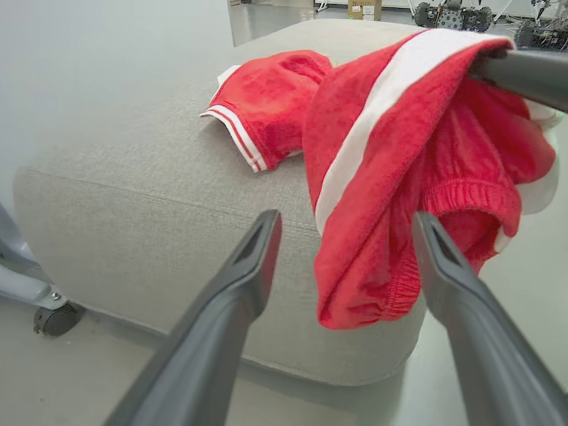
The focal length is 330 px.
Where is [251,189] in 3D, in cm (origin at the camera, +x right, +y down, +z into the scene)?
(-3.1, -2.5, 34.7)

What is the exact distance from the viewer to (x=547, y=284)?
1.917 ft

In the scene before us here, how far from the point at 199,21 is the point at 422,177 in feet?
3.755

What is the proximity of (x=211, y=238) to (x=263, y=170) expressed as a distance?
86mm

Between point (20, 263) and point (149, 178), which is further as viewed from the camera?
point (20, 263)

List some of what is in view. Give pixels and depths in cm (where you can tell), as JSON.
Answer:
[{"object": "black caster", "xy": [51, 315], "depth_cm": 61.6}, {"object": "grey seat", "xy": [128, 194], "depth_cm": 38.8}, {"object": "white collar", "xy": [226, 75]}, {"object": "broad white band", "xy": [362, 133]}]

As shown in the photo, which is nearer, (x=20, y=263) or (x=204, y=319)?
(x=204, y=319)

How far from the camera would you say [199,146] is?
1.316 ft

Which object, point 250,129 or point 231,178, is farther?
point 231,178

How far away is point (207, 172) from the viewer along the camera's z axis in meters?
0.372

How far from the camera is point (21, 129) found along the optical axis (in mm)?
688

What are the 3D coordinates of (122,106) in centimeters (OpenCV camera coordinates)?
(-22.8, -15.3, 50.5)

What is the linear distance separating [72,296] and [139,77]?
60.1cm

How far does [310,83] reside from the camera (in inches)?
13.34

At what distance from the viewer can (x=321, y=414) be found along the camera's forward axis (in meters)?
0.485

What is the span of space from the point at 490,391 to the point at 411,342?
0.349m

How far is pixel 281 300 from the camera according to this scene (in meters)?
0.340

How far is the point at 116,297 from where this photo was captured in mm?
473
